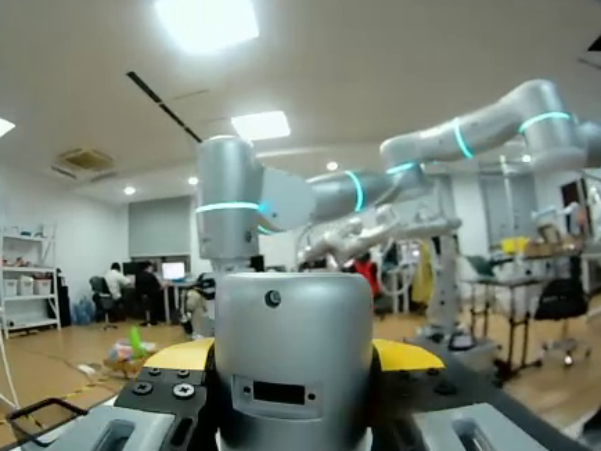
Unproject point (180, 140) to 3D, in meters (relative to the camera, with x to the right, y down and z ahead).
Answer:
(-1.535, -1.083, 3.429)

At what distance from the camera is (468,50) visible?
196.5 centimetres

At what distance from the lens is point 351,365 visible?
7.5 cm

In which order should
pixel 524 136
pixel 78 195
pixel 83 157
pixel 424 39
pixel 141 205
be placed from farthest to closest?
pixel 141 205 → pixel 78 195 → pixel 83 157 → pixel 424 39 → pixel 524 136

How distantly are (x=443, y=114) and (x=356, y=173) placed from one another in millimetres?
3254

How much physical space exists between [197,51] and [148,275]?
12.848ft

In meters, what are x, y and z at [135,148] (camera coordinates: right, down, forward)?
(-2.229, -1.020, 3.408)

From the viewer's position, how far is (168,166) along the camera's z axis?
4141 mm

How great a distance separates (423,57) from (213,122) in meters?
2.337

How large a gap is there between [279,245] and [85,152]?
3457 mm

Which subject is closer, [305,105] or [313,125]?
[305,105]

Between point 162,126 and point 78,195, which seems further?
point 78,195

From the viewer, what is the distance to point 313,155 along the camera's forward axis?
13.898ft

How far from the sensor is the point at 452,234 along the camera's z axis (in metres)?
2.020

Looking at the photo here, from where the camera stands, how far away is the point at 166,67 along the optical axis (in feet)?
6.678

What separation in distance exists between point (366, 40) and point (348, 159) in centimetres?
253.5

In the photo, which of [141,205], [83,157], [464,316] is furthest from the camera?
[141,205]

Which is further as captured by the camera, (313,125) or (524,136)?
(313,125)

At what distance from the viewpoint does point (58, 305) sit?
345.7 centimetres

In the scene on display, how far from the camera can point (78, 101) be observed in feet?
6.924

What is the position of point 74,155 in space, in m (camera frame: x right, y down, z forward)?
(-3.210, -0.962, 3.163)

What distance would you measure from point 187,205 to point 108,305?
2.344m

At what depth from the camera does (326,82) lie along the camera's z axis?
257.8 centimetres
